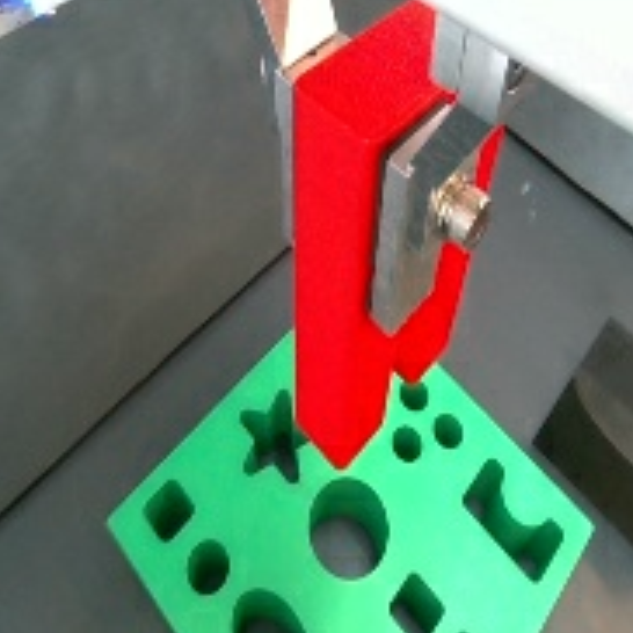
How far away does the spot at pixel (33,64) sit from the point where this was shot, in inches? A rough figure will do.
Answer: It's 25 inches away.
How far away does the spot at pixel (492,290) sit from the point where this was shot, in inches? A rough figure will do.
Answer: It's 20 inches away.
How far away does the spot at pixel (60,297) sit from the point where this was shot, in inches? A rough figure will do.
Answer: It's 19 inches away.
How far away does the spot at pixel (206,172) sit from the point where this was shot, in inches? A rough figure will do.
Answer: It's 22 inches away.
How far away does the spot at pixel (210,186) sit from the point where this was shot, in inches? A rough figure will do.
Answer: It's 22 inches away.
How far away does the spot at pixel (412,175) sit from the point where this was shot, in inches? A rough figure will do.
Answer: It's 4 inches away.
